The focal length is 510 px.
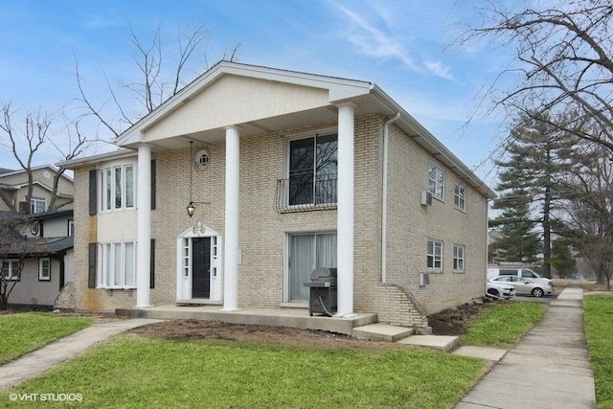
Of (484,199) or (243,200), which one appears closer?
(243,200)

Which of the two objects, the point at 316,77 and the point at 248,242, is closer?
the point at 316,77

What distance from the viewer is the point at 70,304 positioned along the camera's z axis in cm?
1725

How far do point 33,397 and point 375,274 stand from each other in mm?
7261

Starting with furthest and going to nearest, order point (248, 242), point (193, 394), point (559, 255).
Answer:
point (559, 255)
point (248, 242)
point (193, 394)

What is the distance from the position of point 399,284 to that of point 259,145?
5192 mm

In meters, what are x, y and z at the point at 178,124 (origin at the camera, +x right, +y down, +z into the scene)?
(-3.48, -2.16, 13.95)

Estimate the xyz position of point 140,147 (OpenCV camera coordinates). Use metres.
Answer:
(-4.81, -1.64, 14.85)

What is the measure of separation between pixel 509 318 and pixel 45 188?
3316cm

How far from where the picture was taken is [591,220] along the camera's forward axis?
33.9 m

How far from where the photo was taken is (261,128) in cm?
1330

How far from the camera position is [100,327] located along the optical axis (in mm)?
11391

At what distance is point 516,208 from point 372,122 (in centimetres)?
4041

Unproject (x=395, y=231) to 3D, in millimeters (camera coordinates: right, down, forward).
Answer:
(2176, 659, 12594)

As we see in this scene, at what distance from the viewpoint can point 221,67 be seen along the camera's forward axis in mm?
12992

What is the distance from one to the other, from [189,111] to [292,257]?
4.81 metres

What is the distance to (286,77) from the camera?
11.8 m

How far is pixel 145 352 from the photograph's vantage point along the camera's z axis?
827 centimetres

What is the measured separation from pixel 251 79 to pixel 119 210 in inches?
271

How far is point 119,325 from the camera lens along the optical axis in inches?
459

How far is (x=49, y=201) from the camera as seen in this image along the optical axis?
36.9 meters

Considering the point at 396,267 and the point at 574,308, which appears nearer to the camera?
the point at 396,267

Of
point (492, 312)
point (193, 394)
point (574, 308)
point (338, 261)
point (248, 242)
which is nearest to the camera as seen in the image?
point (193, 394)
